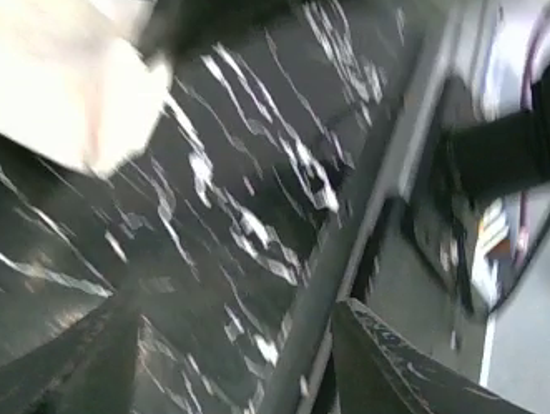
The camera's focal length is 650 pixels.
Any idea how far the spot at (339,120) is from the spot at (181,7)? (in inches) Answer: 7.7
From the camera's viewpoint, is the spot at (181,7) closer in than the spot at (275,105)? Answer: yes
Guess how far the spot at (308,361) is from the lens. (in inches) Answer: 13.0
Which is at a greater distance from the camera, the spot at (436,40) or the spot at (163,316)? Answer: spot at (436,40)
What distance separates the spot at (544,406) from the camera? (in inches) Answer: 19.2
